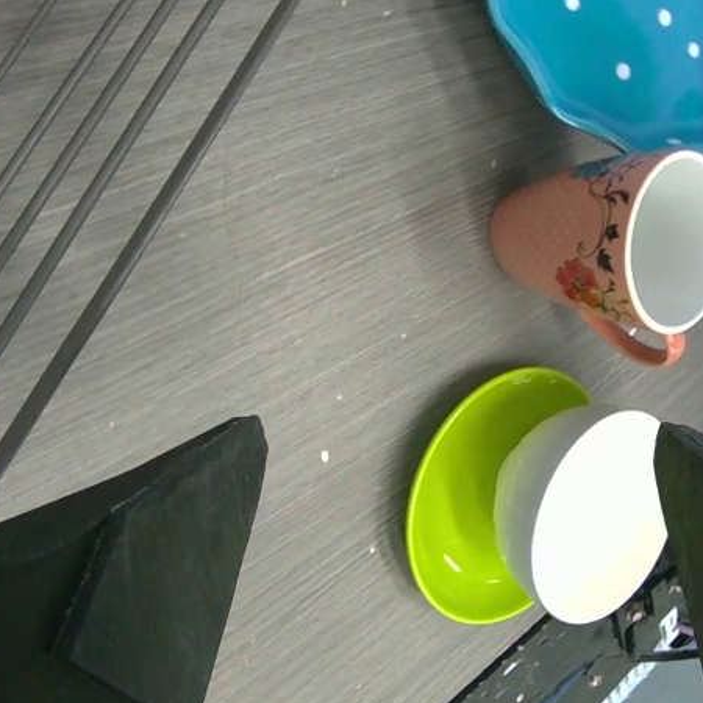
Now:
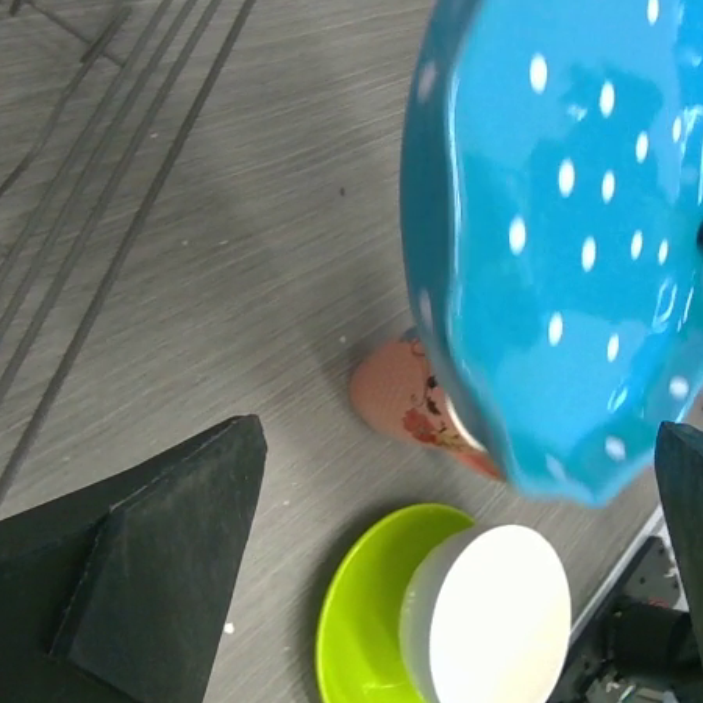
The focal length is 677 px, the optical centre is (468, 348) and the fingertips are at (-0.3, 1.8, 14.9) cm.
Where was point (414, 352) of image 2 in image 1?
[593, 192]
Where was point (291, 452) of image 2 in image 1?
[419, 279]
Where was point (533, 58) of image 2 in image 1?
out of view
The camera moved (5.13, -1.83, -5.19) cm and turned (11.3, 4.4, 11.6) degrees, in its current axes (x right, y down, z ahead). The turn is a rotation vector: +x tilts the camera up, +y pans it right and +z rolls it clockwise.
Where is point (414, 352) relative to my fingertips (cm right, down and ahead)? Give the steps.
Same point in image 1: (593, 192)
Lens distortion: small
With the camera's turn undone = (593, 192) rotated by (-11.3, -4.4, -11.6) degrees = (518, 312)
Parallax in x = 518 - 414 = 104 px
Pixels from centre = 518 - 468 = 50 px
Depth = (focal length * move right - pixels from centre * move ahead) / parallax = (677 * 5.13 - 50 * (-5.19)) / 104 = (3473.01 - (-259.5)) / 104 = 3732.51 / 104 = 35.9 cm
Right of the camera = (x - centre x) * depth / focal length = (414 - 468) * 35.9 / 677 = -2.9 cm
Down from the camera = (y - centre y) * depth / focal length = (352 - 348) * 35.9 / 677 = 0.2 cm
Offset = (right, down, depth) - fingertips = (-2.9, 0.2, 35.9) - (-0.3, 1.8, 14.9) = (-2.6, -1.6, 21.0) cm
Between the fingers? no
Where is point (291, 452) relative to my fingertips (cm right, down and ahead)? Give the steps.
Same point in image 1: (419, 279)
Lens distortion: small
With the camera's turn undone = (419, 279) rotated by (-11.3, -4.4, -11.6) degrees = (367, 429)
Parallax in x = 367 - 291 = 76 px
Pixels from centre = 367 - 468 = -101 px
Depth = (focal length * move right - pixels from centre * move ahead) / parallax = (677 * 5.13 - (-101) * (-5.19)) / 76 = (3473.01 - 524.19) / 76 = 2948.82 / 76 = 38.8 cm
Right of the camera = (x - centre x) * depth / focal length = (291 - 468) * 38.8 / 677 = -10.1 cm
Down from the camera = (y - centre y) * depth / focal length = (452 - 348) * 38.8 / 677 = 6.0 cm
Offset = (right, down, depth) - fingertips = (-10.1, 6.0, 38.8) - (-0.3, 1.8, 14.9) = (-9.8, 4.2, 23.9) cm
Between the fingers? no
